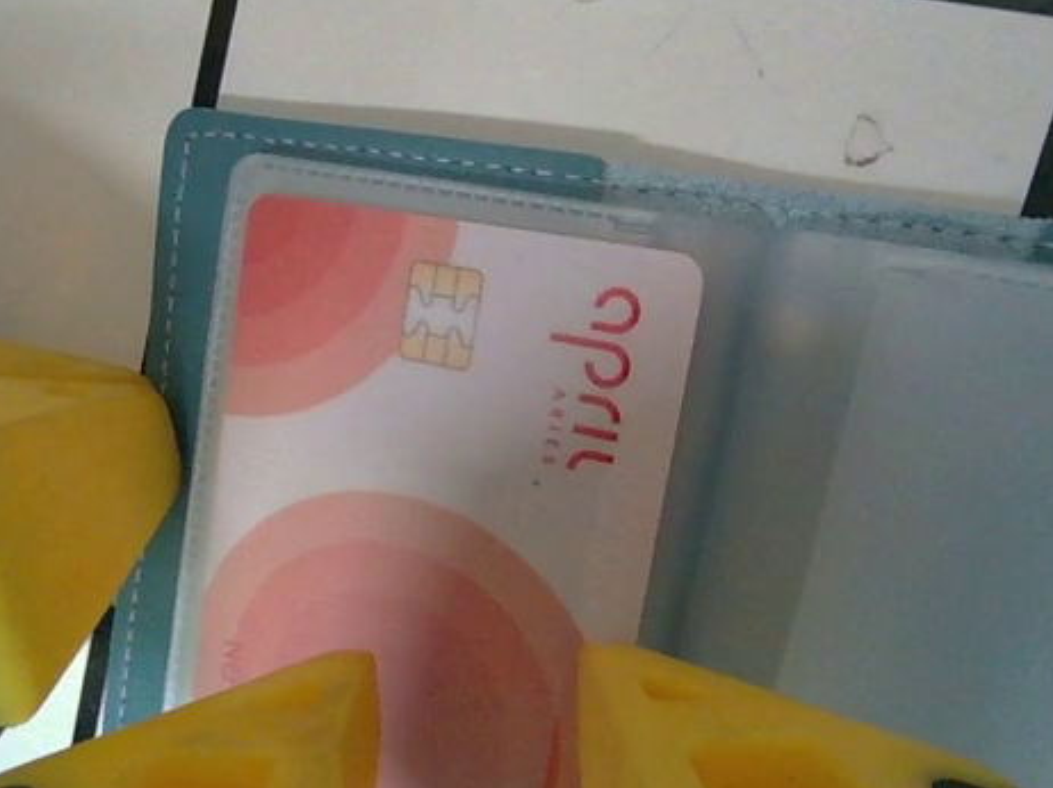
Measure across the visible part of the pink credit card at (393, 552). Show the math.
Physical size ≈ 5.4 cm
Endpoints: (207, 519), (644, 598)
Size in pixels = √((644 − 207)² + (598 − 519)²) = 444 px
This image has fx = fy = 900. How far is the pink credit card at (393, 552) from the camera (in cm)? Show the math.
Distance = focal length × physical size ÷ size in pixels = 900 × 5.4 ÷ 444 = 10.9 cm
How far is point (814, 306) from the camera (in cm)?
9.0
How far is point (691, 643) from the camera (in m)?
0.10
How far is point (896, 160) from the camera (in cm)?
9.4
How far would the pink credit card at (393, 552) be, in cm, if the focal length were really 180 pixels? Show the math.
Distance = focal length × physical size ÷ size in pixels = 180 × 5.4 ÷ 444 = 2.2 cm
